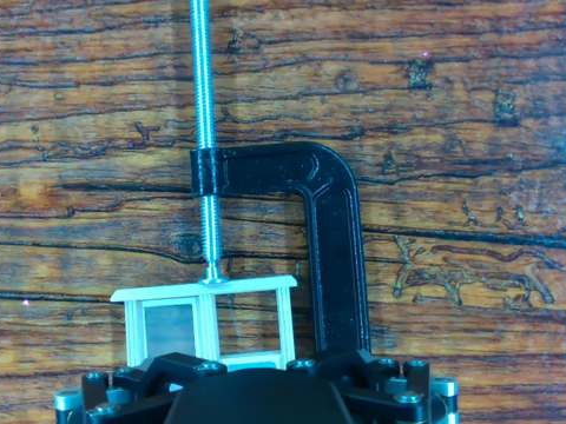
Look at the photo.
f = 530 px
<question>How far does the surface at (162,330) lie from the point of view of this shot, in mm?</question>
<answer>~441 millimetres</answer>
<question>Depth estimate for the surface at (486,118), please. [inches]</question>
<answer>~18.0 inches</answer>
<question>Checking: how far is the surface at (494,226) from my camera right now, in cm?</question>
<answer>~45.8 centimetres</answer>
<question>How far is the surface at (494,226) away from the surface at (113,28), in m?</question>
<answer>~0.359 metres</answer>
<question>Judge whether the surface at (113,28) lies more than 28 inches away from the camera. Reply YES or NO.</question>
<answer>NO</answer>
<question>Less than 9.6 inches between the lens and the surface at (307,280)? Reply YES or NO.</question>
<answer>NO</answer>
